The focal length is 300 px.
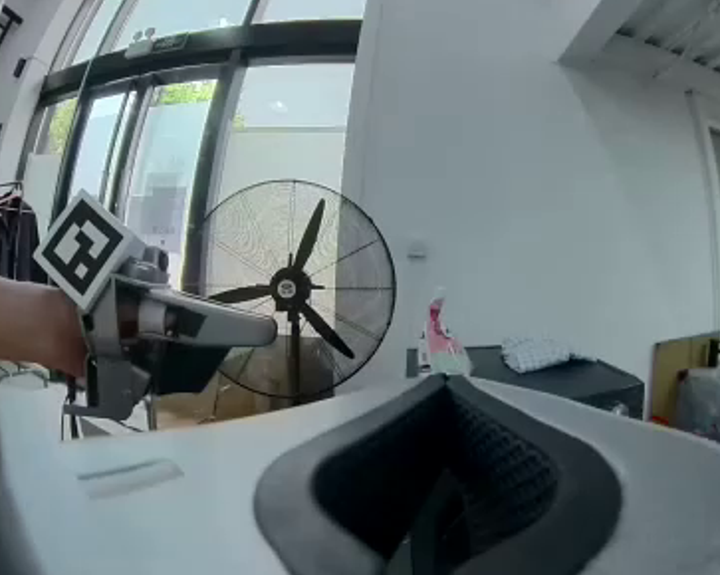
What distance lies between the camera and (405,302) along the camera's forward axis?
1.343 m

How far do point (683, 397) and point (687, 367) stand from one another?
17.8 cm

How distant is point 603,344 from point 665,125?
141.6cm

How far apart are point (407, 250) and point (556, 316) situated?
30.75 inches

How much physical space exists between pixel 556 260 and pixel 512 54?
1160 millimetres

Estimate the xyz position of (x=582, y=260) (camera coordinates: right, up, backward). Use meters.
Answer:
(1.059, 0.100, -1.186)

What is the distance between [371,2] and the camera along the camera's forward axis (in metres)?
1.268

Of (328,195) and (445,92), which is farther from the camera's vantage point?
(445,92)

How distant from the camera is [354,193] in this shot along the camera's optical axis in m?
1.340

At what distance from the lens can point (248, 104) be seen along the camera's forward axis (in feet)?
5.655

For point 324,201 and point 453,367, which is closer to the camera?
point 453,367

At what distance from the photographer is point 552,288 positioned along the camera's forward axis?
1222 mm

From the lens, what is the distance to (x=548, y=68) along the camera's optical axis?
113.4cm

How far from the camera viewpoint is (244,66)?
1.728 m

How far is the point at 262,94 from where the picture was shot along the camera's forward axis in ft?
5.589

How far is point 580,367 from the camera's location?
0.689m

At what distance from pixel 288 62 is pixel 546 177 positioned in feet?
5.728

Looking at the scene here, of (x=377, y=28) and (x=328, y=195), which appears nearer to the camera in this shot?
(x=328, y=195)

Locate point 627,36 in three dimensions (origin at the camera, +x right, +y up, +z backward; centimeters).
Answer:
(151.2, 149.1, -92.2)

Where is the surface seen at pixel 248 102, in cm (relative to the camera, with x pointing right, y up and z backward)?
(-76.5, 112.7, -172.3)

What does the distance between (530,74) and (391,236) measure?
3.820 feet
